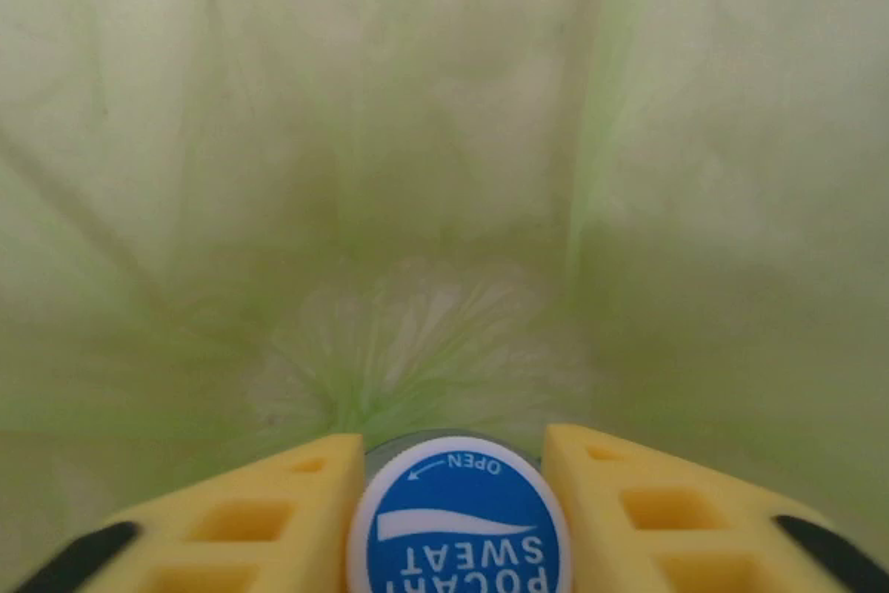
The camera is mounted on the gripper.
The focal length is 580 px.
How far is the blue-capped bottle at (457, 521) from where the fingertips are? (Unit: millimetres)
16 millimetres
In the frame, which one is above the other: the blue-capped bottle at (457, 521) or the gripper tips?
the gripper tips
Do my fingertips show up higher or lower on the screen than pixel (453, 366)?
lower
